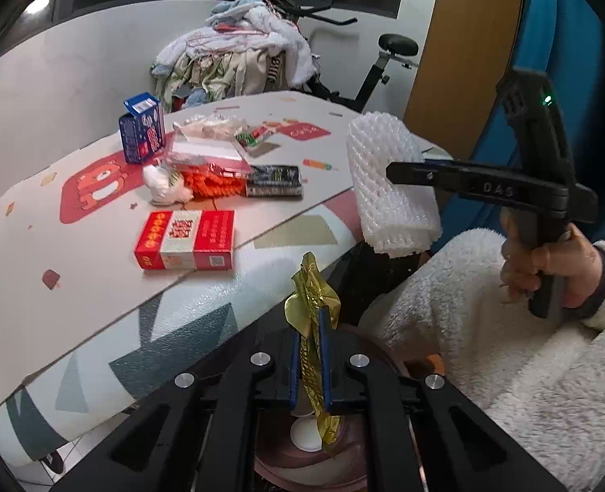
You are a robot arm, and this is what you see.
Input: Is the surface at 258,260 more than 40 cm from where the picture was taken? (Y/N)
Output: N
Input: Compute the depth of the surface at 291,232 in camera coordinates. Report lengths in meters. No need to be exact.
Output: 0.26
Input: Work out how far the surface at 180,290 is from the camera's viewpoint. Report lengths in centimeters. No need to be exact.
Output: 19
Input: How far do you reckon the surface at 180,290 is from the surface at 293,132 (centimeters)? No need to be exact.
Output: 36
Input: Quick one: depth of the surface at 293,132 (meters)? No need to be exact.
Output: 0.44
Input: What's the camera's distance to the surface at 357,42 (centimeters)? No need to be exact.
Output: 109
